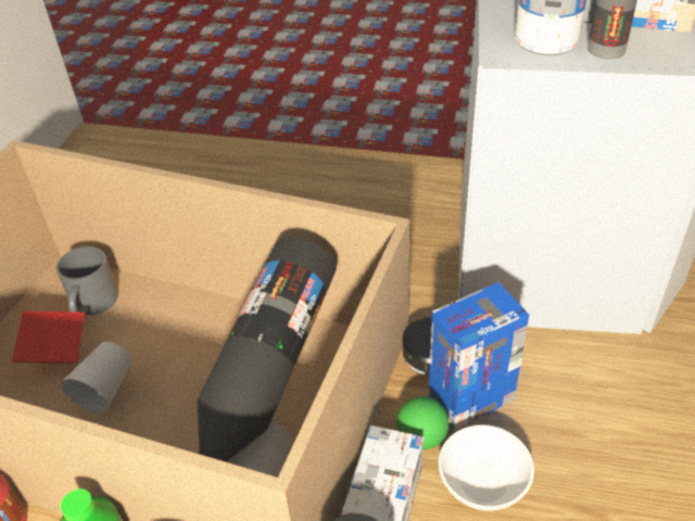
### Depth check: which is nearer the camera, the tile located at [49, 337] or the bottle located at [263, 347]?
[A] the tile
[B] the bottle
B

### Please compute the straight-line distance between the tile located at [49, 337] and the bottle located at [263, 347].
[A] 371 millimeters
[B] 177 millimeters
A

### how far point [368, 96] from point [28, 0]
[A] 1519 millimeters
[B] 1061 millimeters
A

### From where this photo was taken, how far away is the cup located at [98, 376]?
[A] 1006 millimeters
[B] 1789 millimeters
A

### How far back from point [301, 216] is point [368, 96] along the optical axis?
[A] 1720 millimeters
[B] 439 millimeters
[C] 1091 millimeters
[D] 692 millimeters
A

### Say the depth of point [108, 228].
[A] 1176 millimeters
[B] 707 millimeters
A

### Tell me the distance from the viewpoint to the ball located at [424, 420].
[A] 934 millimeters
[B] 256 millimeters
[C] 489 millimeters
A

